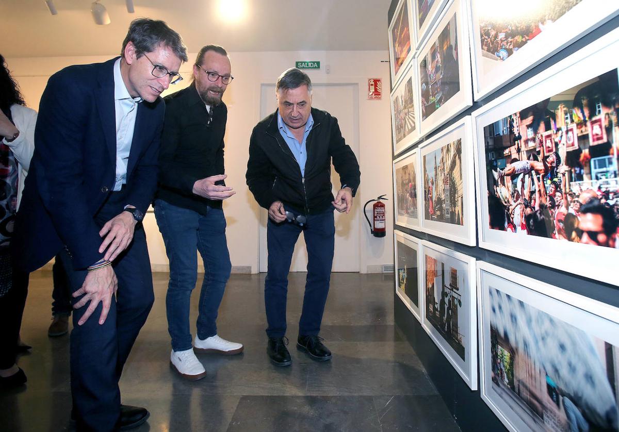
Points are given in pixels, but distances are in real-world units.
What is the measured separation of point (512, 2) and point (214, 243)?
5.65 ft

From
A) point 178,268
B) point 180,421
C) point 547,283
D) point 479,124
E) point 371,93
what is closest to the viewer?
point 547,283

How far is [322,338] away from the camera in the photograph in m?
2.26

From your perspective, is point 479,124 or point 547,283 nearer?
point 547,283

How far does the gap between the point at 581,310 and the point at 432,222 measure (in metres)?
1.00

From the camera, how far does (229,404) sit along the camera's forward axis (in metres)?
1.65

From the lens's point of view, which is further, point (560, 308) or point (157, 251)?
point (157, 251)

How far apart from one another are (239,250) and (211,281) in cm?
288

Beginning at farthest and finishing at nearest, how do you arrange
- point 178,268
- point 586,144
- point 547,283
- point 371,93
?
1. point 371,93
2. point 178,268
3. point 547,283
4. point 586,144

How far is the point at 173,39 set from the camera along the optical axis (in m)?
1.27

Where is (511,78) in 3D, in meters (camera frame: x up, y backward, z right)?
(0.37, -0.98, 0.54)

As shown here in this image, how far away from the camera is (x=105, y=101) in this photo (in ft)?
3.96

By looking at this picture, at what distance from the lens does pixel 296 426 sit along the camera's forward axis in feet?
4.83

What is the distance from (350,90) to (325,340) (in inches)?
143

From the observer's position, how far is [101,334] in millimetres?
1218

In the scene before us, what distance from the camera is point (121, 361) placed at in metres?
1.47

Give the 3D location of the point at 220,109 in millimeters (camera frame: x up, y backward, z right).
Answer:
(618, -2100, -517)

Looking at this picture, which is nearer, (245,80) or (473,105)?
(473,105)

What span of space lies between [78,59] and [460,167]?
5.93m

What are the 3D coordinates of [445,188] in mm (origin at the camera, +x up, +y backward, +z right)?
(115, -1518, 568)

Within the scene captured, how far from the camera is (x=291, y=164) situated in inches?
81.7

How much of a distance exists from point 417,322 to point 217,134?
5.21ft

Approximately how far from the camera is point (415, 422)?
148cm
